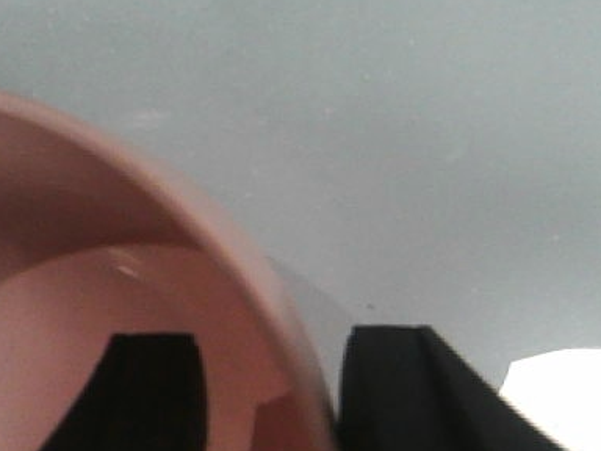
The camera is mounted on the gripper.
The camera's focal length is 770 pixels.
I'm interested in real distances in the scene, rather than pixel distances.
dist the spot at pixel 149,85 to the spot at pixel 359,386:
10.1 centimetres
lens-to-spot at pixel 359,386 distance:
10.1 centimetres
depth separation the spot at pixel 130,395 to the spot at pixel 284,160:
8.2 centimetres
